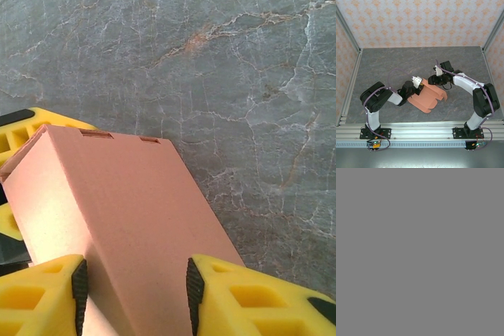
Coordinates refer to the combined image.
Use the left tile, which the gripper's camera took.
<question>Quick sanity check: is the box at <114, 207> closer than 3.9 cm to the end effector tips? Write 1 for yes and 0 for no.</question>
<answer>1</answer>
